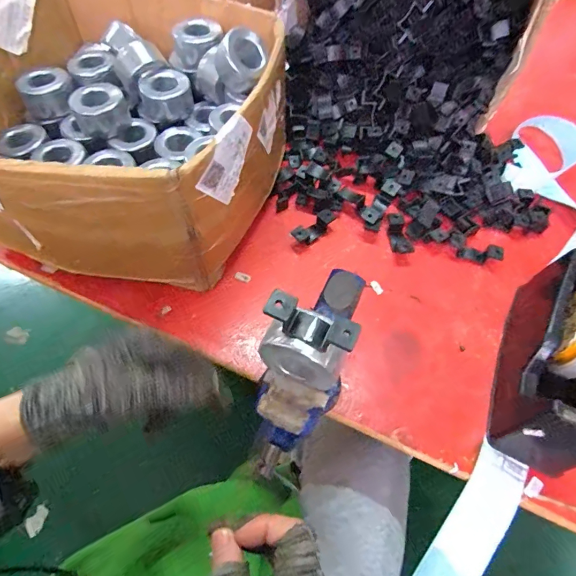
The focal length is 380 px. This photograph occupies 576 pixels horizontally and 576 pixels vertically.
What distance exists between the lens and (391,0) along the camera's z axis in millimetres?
556

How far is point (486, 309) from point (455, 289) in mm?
41

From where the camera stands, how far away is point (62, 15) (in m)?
0.526

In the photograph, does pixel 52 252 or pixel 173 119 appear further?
pixel 173 119

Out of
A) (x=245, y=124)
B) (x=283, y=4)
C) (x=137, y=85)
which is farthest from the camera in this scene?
(x=283, y=4)

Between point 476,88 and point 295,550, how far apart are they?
1.914 ft

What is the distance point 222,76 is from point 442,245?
35.0 cm

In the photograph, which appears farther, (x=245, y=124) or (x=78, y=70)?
(x=78, y=70)

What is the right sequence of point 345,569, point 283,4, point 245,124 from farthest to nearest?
point 283,4
point 345,569
point 245,124

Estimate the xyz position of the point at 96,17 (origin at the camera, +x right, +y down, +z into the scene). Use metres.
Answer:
(-0.269, -0.380, 0.541)

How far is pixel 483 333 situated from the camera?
438 mm

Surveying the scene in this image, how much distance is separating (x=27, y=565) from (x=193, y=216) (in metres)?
0.408

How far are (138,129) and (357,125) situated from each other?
302mm

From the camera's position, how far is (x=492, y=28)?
51.9 cm

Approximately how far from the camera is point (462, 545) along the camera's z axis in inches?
13.83

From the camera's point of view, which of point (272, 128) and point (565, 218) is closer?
point (272, 128)

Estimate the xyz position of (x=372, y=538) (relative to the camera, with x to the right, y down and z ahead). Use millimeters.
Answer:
(93, 275, 421)

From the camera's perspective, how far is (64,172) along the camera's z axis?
321mm

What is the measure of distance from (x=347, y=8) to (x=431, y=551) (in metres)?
0.694

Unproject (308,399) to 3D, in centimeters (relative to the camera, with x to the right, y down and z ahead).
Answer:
(1.6, 8.6, 29.9)

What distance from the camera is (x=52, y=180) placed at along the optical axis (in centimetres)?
32.7

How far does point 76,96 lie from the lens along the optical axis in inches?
18.47

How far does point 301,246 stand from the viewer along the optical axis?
19.65 inches
